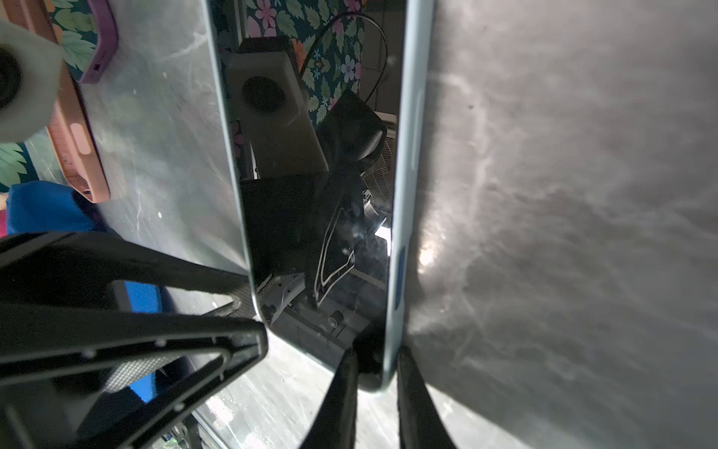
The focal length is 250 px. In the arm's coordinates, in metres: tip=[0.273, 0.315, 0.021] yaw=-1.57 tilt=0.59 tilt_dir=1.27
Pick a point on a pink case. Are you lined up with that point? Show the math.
Pink case: at (77, 155)
Where the gripper would land: (371, 360)
Gap right in the image ≈ -0.260 m
Gap up in the image ≈ 0.061 m
Image right, in the arm's axes = (cos(yaw), sin(yaw)) = (cos(-1.57), sin(-1.57)) = (0.001, -1.000)
Image up, in the arm's axes = (-sin(yaw), cos(yaw)) = (1.000, 0.001)
Move = gap right · image right + gap up · image up = -0.260 · (0.001, -1.000) + 0.061 · (1.000, 0.001) = (0.061, 0.260) m
Goal = tip + move = (0.273, 0.315) + (0.061, 0.260) = (0.334, 0.575) m
Distance to move = √(0.061² + 0.260²) = 0.267 m
Lined up (within 0.02 m)? 0.267 ≥ 0.02, so no
